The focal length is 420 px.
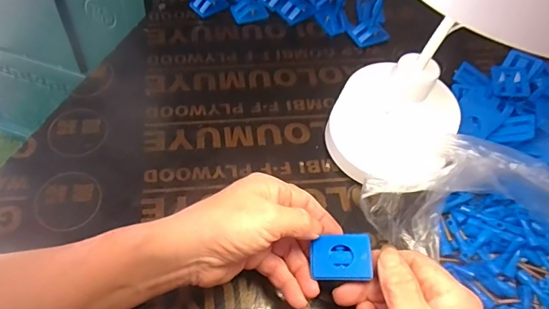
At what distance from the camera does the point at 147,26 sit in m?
0.521

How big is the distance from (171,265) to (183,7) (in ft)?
1.299

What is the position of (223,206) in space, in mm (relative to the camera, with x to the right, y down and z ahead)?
(-35, 35, 278)

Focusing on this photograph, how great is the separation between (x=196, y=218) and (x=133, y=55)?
295 millimetres

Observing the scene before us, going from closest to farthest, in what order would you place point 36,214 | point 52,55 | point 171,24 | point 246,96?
1. point 36,214
2. point 246,96
3. point 171,24
4. point 52,55

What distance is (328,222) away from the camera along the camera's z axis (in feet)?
1.112

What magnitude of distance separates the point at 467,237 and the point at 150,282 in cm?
28.6

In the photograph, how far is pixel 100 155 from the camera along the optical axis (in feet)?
1.340

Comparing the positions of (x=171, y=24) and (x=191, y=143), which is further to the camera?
(x=171, y=24)

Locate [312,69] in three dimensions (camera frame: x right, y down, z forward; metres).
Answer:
(0.043, -0.102, 0.512)

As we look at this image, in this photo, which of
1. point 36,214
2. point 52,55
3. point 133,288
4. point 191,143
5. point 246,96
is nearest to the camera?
point 133,288

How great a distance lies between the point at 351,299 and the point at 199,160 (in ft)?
0.642

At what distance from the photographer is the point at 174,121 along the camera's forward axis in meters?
0.447

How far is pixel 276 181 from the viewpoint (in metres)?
0.316

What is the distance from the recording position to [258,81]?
1.622 feet

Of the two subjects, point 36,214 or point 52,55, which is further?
point 52,55

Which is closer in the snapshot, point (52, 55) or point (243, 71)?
point (243, 71)

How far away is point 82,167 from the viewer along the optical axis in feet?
1.306

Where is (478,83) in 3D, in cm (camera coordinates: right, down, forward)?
(22.3, -7.9, 49.9)

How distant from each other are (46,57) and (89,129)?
68.2 centimetres

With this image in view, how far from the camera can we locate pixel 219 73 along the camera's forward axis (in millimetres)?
491

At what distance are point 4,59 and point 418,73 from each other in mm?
1067

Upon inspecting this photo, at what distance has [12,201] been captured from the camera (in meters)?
0.368
